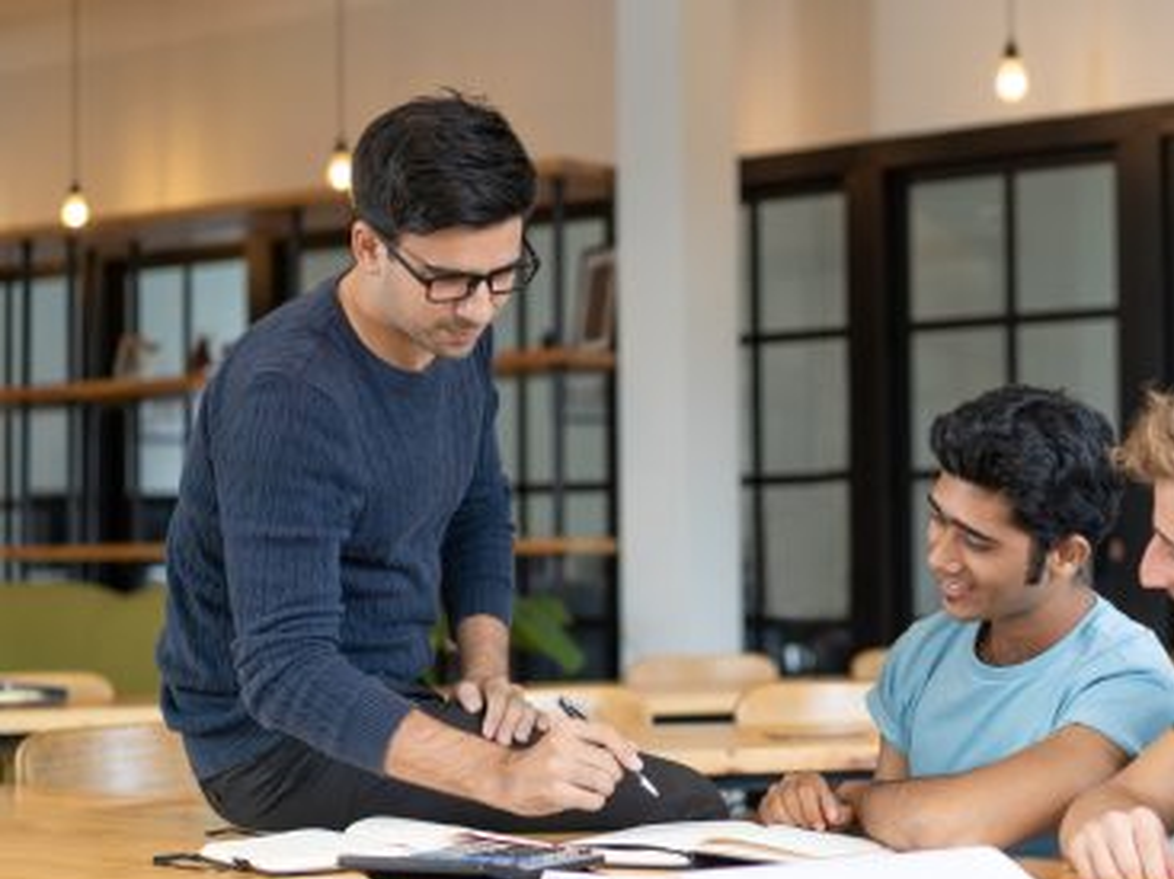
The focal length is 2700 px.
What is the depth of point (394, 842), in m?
2.486
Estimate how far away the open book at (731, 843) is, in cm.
241.4
